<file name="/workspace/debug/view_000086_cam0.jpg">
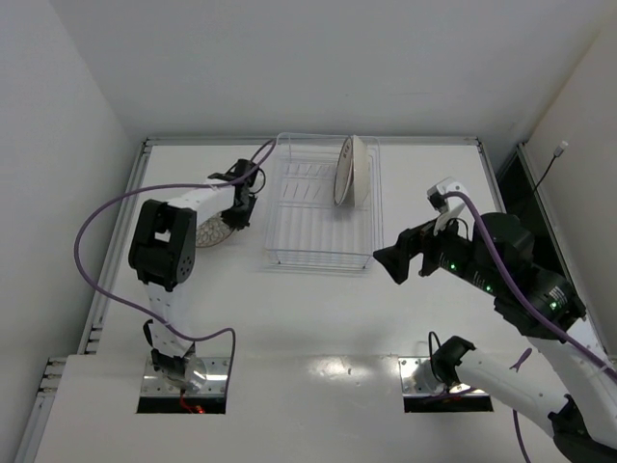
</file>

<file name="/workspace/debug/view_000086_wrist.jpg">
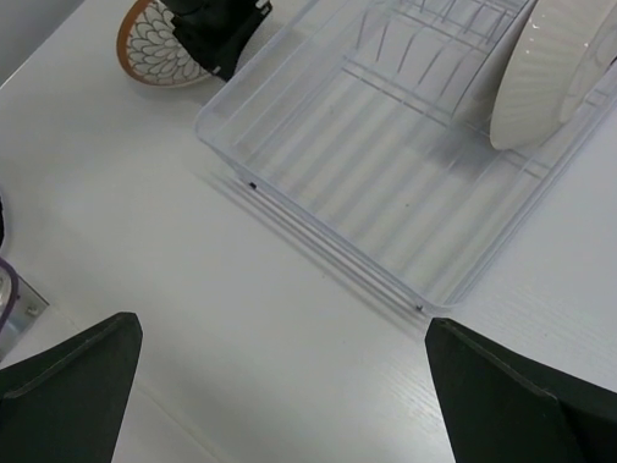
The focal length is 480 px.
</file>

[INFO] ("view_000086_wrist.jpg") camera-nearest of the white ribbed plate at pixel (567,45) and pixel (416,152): The white ribbed plate at pixel (567,45)
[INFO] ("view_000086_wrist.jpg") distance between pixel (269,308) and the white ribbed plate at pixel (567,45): 0.347 m
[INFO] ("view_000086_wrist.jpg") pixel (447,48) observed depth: 0.597 m
